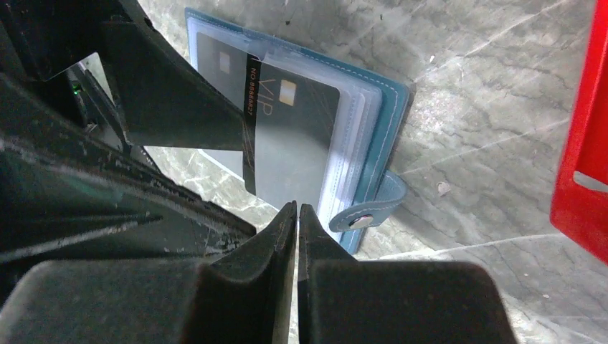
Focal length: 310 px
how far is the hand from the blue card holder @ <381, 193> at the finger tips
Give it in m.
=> 0.042
